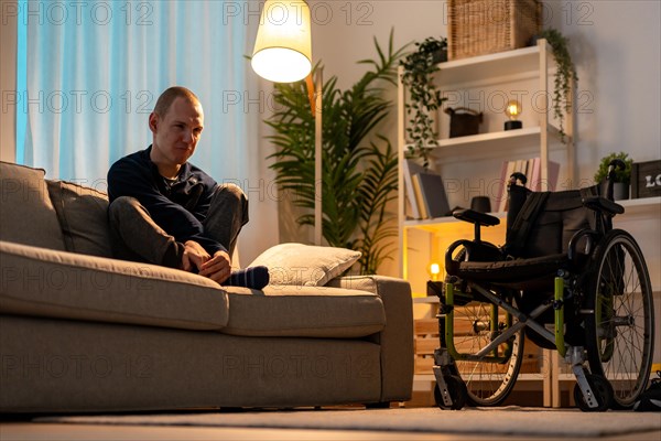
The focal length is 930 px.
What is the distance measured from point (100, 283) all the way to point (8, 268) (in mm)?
248

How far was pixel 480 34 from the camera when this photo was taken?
429cm

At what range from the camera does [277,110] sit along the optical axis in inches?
196

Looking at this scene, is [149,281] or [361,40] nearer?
[149,281]

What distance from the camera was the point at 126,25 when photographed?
412cm

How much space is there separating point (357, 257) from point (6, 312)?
1472mm

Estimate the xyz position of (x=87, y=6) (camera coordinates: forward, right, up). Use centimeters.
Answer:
(395, -103, 91)

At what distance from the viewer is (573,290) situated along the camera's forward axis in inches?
108

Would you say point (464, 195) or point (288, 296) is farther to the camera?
point (464, 195)

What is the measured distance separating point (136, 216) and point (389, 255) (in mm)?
2355

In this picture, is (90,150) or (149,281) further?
(90,150)

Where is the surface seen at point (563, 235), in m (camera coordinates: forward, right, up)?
(3.27, 0.82, -0.05)

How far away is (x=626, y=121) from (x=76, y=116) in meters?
2.41

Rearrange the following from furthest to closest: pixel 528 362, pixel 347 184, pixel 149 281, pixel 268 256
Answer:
pixel 347 184
pixel 528 362
pixel 268 256
pixel 149 281

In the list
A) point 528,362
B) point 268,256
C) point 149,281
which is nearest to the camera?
point 149,281

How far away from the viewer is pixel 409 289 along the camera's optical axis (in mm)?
3219

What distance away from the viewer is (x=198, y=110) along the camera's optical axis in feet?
10.1

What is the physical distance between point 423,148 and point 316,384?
1848 millimetres

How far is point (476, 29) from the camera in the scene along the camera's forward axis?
14.1 ft

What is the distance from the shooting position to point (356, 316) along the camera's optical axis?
114 inches

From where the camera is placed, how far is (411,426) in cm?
155

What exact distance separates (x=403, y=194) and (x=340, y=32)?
120 cm

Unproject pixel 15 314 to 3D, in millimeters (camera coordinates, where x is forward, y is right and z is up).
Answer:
(2109, -711, -213)
